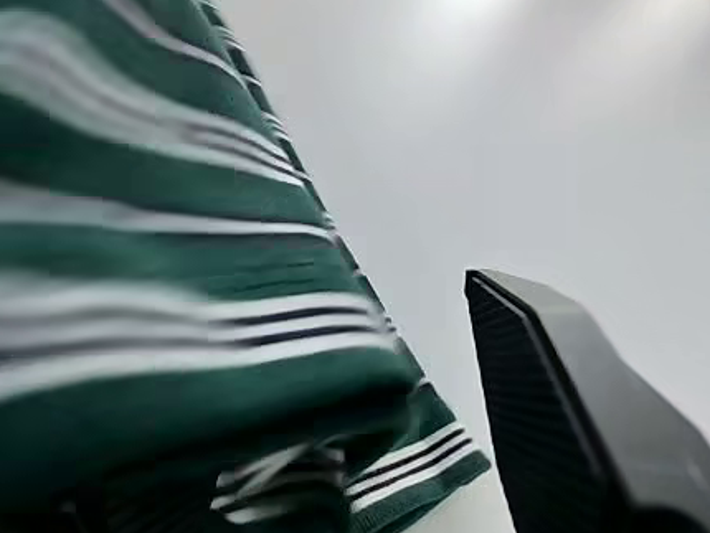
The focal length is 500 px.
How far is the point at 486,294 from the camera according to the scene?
0.085 meters

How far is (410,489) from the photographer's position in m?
0.126

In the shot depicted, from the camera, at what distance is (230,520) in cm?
10.6

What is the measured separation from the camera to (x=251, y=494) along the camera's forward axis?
0.109 metres

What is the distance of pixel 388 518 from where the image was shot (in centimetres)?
12.1

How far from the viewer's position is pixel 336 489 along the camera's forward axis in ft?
0.386

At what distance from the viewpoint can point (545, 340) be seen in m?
0.067

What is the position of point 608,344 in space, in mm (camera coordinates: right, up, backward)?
(34, -10, -67)

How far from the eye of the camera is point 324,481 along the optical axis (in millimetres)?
117

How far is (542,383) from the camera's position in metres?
0.065
